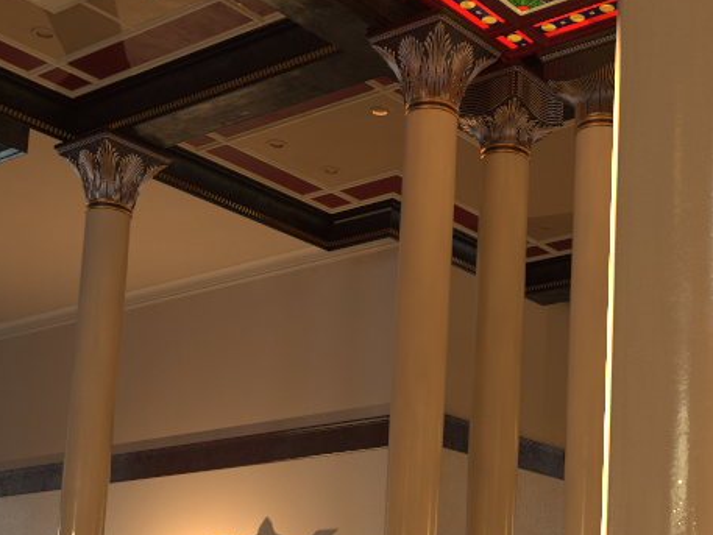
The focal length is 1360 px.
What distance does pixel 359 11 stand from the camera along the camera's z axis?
31.2 feet

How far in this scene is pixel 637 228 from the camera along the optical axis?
2.01 m

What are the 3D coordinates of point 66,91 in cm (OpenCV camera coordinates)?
(-227, -133, 1170)

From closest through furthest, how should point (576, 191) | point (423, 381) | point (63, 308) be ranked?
1. point (423, 381)
2. point (576, 191)
3. point (63, 308)

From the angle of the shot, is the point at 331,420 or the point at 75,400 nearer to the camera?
the point at 75,400

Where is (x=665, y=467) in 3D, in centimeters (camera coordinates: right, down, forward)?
(43, 27, 185)

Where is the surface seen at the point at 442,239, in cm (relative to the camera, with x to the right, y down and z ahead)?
(56, -18, 912)

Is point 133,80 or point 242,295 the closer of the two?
point 133,80

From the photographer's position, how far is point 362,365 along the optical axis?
46.7 ft

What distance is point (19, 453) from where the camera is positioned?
1797cm

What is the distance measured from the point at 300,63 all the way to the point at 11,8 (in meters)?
2.04

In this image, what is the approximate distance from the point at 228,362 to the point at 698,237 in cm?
1393

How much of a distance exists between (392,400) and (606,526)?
6.95m

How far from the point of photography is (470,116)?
10.1 m

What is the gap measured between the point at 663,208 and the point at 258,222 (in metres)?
11.4

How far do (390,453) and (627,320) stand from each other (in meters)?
6.84

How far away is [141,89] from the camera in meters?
11.4

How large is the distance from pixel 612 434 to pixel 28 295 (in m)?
16.2

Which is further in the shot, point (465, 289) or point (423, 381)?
point (465, 289)

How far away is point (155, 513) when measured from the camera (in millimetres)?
15856

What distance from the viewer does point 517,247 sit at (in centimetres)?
975

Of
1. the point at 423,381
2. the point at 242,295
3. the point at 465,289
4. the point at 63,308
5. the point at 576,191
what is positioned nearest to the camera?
the point at 423,381

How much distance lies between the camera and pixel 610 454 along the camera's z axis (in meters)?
1.96
